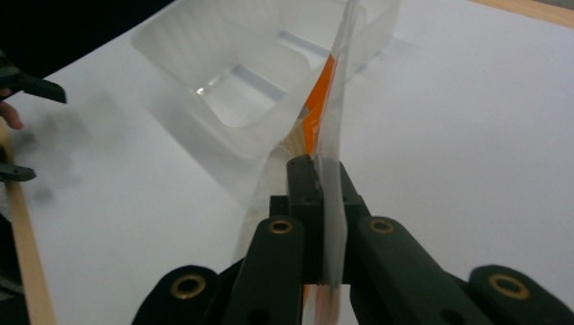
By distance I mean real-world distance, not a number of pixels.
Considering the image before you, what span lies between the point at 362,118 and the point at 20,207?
13.86 inches

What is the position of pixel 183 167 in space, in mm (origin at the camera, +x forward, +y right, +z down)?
(284, -100, 5)

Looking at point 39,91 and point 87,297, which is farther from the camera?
point 39,91

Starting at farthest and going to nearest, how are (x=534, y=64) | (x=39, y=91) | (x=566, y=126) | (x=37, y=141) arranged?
(x=37, y=141)
(x=39, y=91)
(x=534, y=64)
(x=566, y=126)

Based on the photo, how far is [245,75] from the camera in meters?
0.336

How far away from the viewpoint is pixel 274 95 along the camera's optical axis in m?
0.310

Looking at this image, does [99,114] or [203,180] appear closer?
[203,180]

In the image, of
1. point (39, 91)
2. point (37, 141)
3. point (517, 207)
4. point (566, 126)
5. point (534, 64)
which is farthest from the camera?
point (37, 141)

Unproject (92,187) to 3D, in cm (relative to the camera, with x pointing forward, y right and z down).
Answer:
(29.5, -19.5, 2.6)

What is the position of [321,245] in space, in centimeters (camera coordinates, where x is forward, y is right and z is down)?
(8.0, 0.9, 2.3)

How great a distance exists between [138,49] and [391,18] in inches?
9.29

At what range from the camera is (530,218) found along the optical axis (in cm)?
19.8

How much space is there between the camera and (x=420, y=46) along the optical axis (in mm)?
307

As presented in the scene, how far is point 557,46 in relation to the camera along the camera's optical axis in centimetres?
27.2

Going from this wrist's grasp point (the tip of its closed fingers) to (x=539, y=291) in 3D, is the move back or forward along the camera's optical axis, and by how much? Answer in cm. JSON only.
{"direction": "back", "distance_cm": 5.9}

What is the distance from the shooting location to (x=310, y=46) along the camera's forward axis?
0.341m

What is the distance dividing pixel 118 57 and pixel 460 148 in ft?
1.459

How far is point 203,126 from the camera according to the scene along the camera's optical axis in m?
0.308

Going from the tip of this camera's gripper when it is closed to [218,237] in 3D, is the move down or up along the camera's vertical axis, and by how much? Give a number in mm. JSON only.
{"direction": "down", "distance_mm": 54}

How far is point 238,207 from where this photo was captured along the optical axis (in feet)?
0.814

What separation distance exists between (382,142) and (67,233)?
0.979 feet

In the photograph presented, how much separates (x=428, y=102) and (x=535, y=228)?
0.128 m

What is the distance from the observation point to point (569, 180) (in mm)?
206

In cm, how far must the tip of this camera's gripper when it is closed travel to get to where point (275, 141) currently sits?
15.5

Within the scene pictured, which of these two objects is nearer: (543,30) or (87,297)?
(87,297)

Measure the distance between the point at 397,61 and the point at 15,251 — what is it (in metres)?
0.410

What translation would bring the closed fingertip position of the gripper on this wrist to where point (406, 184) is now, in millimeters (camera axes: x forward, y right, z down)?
(116, 85, 11)
